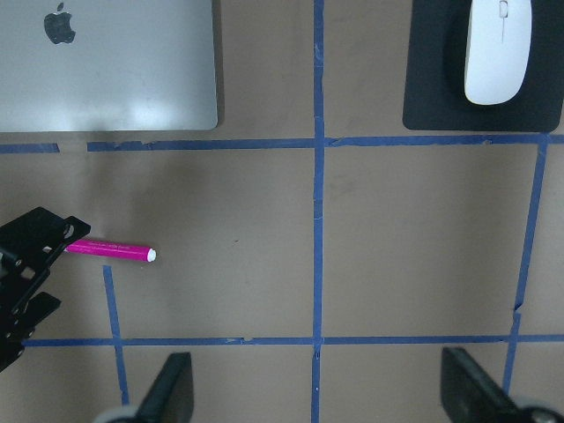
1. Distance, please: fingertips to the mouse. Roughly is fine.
Distance is 37 centimetres.
